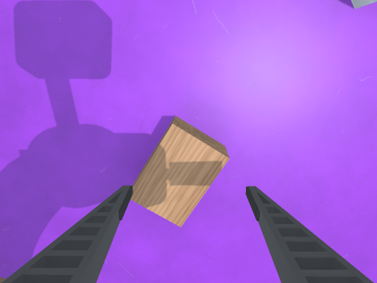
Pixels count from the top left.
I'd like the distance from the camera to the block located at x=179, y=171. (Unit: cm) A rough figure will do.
22 centimetres

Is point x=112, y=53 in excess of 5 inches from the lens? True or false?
true

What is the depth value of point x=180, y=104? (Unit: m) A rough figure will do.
0.23 metres

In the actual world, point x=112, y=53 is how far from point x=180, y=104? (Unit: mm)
71 millimetres

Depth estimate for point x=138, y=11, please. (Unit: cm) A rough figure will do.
21 centimetres

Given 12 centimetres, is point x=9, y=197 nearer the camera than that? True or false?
false

